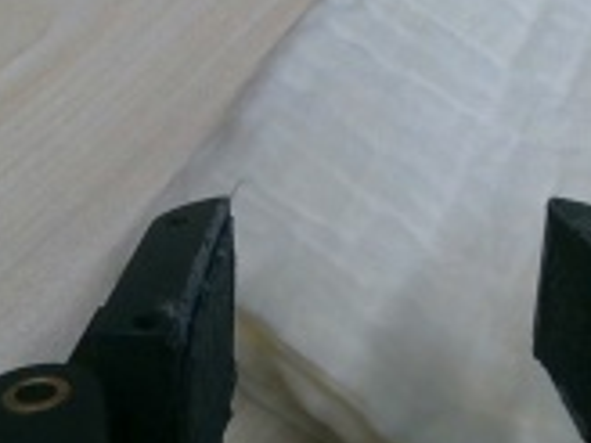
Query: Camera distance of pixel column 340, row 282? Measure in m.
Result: 0.128 metres
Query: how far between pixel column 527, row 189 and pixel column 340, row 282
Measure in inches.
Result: 1.8 inches
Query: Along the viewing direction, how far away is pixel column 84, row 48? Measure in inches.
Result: 6.5 inches
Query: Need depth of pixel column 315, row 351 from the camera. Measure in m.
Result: 0.120 metres
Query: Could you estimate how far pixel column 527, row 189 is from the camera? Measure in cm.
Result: 14.9 centimetres
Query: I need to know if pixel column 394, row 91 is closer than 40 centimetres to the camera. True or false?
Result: true
